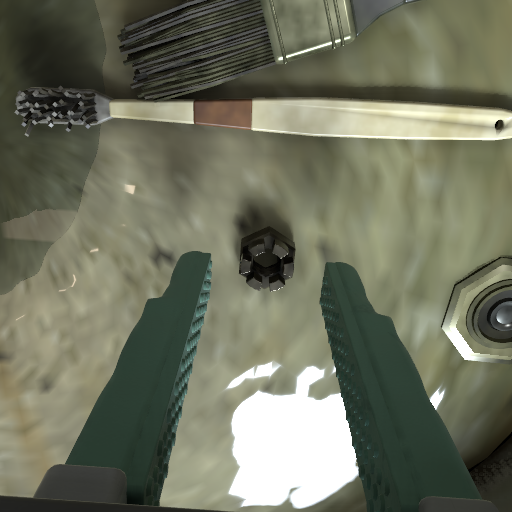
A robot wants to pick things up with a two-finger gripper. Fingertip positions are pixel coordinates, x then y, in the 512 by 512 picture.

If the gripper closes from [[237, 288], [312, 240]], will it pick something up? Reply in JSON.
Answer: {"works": true}

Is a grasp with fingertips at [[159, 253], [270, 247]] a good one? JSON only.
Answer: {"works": false, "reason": "finger_hits_object"}

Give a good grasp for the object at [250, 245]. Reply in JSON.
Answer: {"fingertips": [[211, 256], [322, 255]]}

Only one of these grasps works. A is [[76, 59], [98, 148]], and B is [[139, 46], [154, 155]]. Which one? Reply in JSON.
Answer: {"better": "A", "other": "misses"}

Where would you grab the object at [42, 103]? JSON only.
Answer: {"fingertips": [[45, 50], [70, 159]]}

